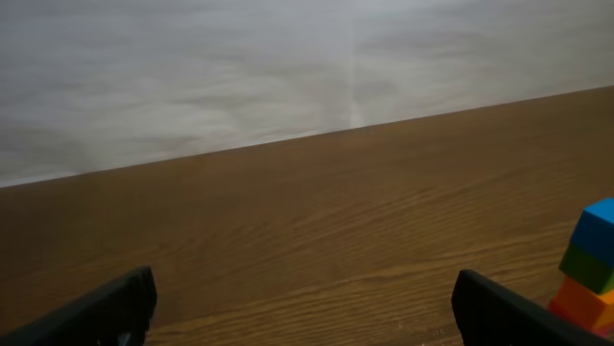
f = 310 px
Does aligning the hand with the orange cube near [587, 307] involve moving right?

Yes

remaining fingertip advance to the orange cube near [587, 307]?

About 10.0 centimeters, forward only.

by how far is the orange cube near [587, 307] above or below the gripper axis in the wrist cam image

Moving 11.2 centimeters down aligns it.

